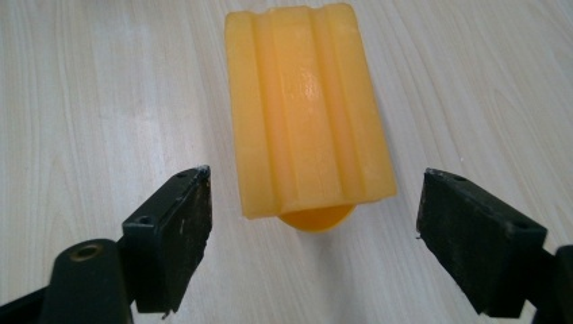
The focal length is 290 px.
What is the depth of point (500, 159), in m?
0.23
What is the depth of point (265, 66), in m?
0.15
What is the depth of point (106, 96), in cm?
23.4
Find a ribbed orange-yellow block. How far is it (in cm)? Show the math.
Position in the image: (315, 165)
Edges: (234, 126), (378, 111)
Size in the image = √((378 - 234)² + (126 - 111)²) = 145 px
Real size ≈ 6.9 cm
Depth = focal length × real size / size in the image = 290 × 6.9 / 145 = 13.8 cm
